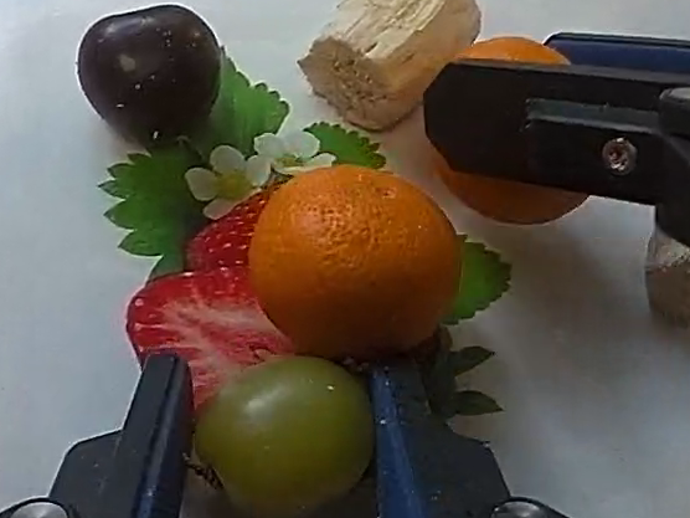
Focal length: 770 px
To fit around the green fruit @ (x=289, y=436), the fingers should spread 25 mm.
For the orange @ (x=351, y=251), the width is 35 mm.
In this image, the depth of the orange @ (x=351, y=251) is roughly 118 mm.
